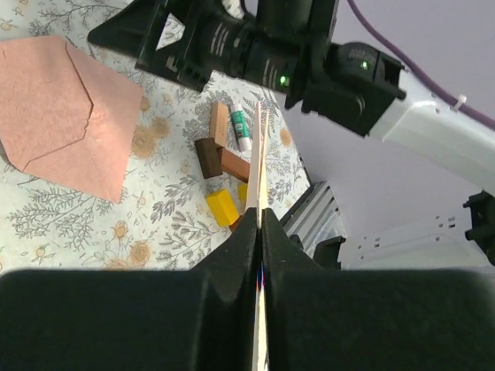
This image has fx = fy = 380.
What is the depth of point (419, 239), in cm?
47.3
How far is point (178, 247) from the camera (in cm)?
50.7
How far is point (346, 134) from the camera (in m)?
0.847
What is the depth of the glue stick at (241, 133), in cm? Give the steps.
Physical span ≈ 8.6 cm
Opposite edges: (234, 104), (246, 150)
Apparent span = √((246 - 234)² + (150 - 104)²) = 48 px
Depth = focal length × physical span / apparent span = 380 × 8.6 / 48 = 68.1 cm
